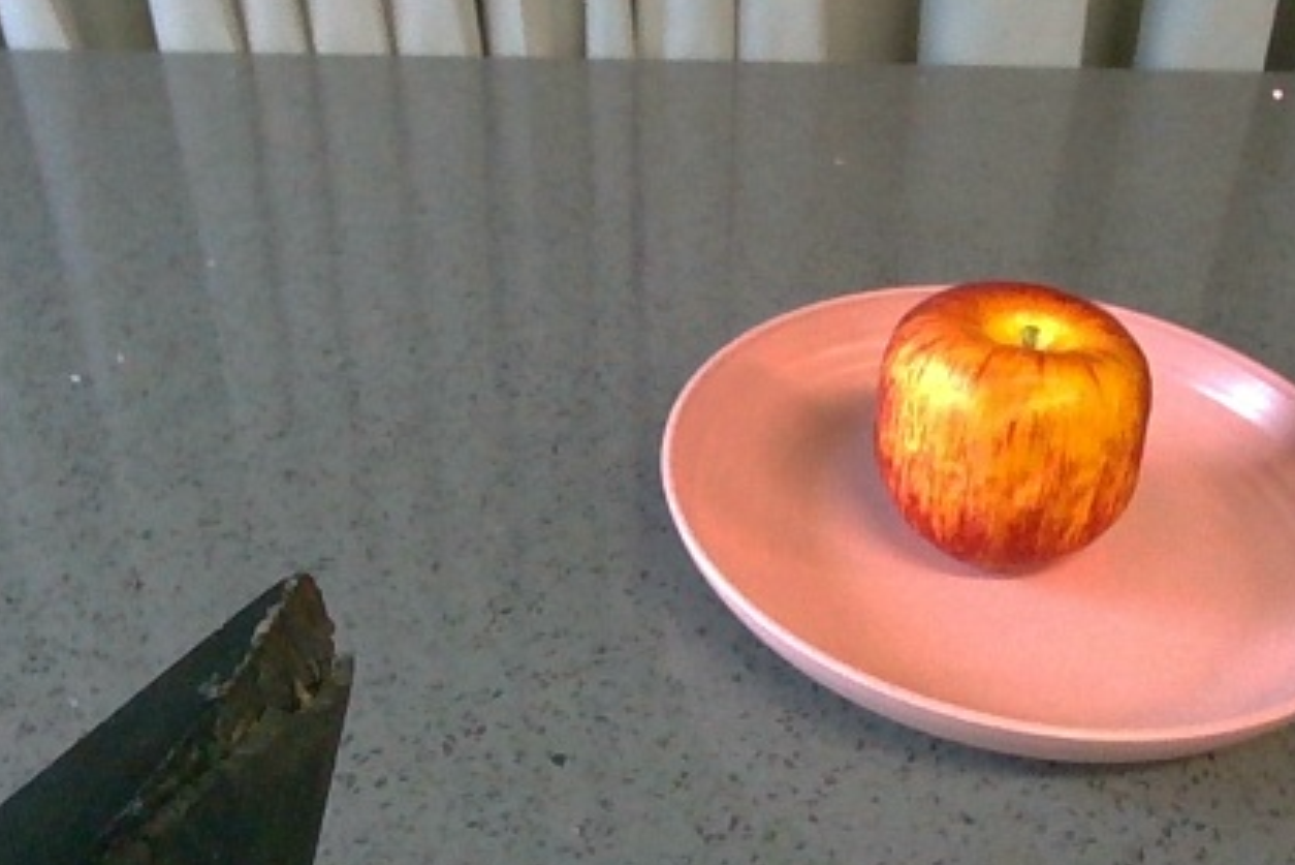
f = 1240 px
<question>Check whether the width of the apple is under 30mm.</question>
<answer>No</answer>
<question>How far is the plate from me, looking through this camera (mm)?</question>
<answer>313mm</answer>
<question>Report the point-to-point distance between the plate @ 1203,624 and the apple @ 1011,382. Give it in mm.</question>
<answer>84mm</answer>
